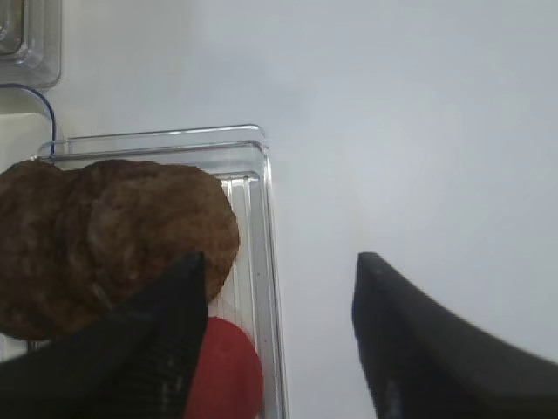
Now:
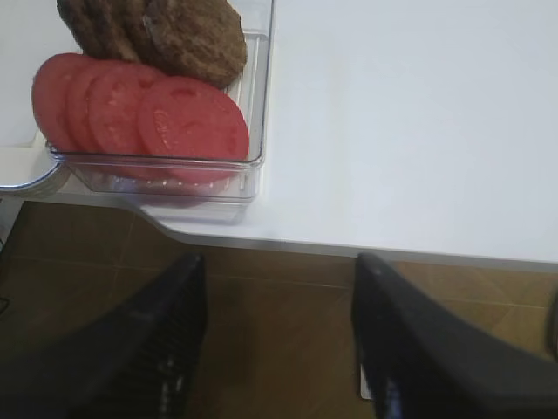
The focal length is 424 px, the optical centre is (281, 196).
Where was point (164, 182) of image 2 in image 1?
out of view
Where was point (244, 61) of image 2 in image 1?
[237, 244]
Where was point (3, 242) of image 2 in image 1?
out of view
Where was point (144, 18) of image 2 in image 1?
[95, 287]
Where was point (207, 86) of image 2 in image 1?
hidden
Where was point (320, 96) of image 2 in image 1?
[339, 269]
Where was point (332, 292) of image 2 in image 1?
hidden
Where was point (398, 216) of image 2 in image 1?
out of view
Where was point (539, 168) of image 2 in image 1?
out of view
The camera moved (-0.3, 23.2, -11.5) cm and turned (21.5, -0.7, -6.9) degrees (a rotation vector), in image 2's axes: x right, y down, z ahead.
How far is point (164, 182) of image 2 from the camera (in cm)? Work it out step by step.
Same point in image 1: out of view, so can't triangulate
Estimated depth: about 29.3 cm
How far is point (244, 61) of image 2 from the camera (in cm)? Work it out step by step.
Same point in image 1: (237, 244)
Lens distortion: small
Without the rotation = (237, 244) rotated by (-21.5, 0.7, 6.9) degrees = (221, 414)
Shift in y = 414 - 61 = 353 px
Pixels from centre = 414 - 196 = 218 px
Depth = (focal length * move down - pixels from centre * move ahead) / shift = (424 * 23.2 - 218 * (-11.5)) / 353 = (9836.8 - (-2507)) / 353 = 12343.8 / 353 = 35.0 cm
